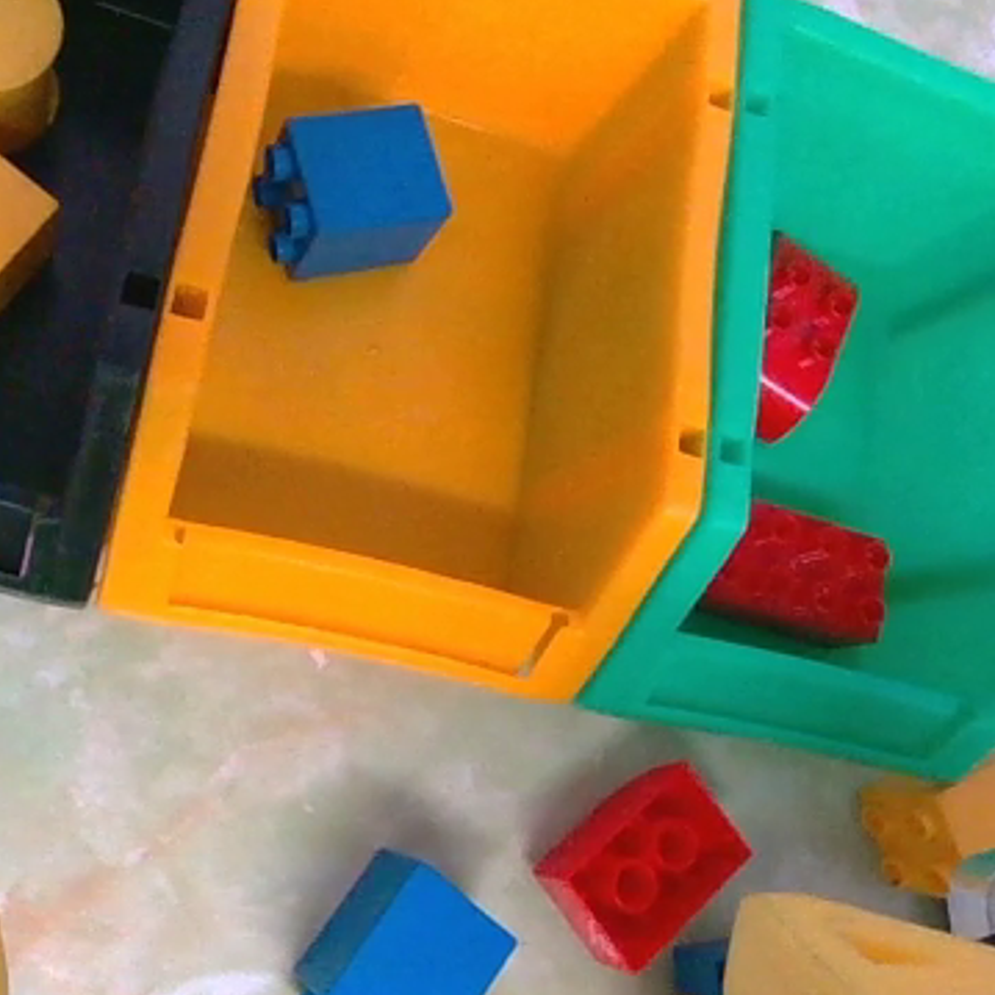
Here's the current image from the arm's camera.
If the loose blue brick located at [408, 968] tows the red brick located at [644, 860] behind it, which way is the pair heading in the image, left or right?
Left.
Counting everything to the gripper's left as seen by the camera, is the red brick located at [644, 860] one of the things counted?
No.
